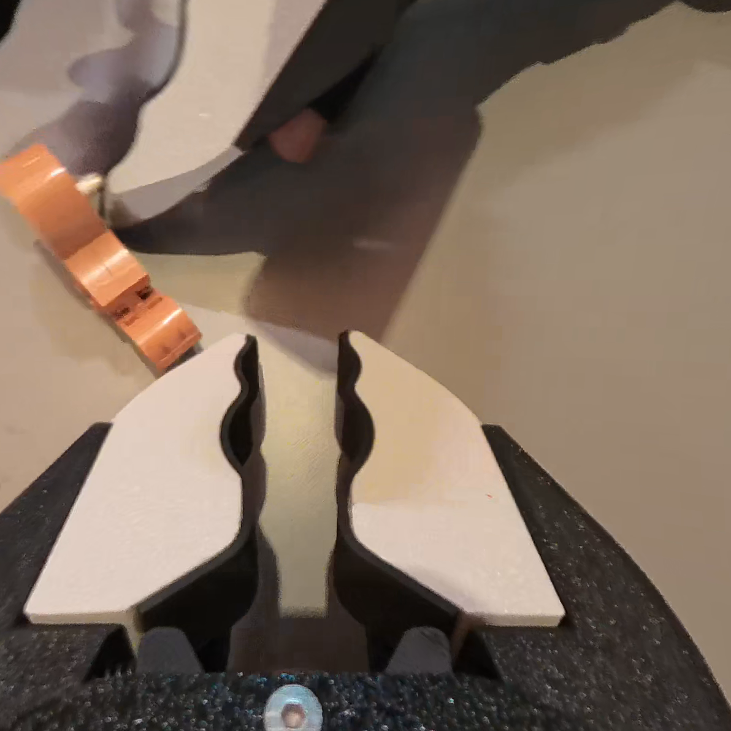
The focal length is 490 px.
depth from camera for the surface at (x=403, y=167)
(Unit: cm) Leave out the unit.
18.4
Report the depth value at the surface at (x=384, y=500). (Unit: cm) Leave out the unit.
7.8
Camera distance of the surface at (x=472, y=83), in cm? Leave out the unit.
20.1
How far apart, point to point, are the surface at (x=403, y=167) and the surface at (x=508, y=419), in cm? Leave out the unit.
9.7
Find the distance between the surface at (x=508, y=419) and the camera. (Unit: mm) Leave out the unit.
162
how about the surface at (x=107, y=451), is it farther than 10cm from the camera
No
